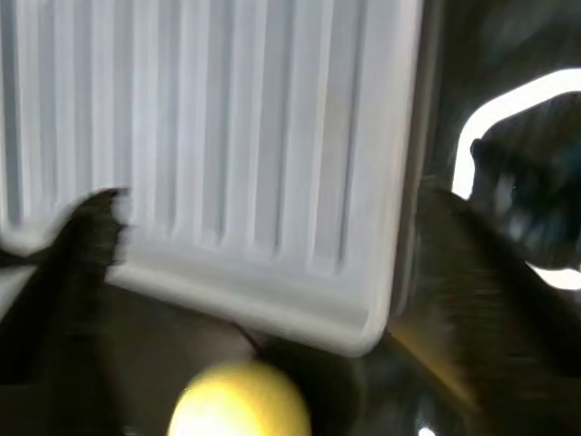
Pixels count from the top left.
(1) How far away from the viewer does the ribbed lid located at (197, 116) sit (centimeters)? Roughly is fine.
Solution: 30
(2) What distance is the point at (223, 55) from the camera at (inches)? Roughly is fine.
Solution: 11
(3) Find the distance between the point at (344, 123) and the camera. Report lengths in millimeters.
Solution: 259
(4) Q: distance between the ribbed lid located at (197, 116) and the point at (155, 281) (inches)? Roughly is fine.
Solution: 4
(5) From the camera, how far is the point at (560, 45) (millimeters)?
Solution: 216
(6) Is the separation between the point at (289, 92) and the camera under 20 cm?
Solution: No.
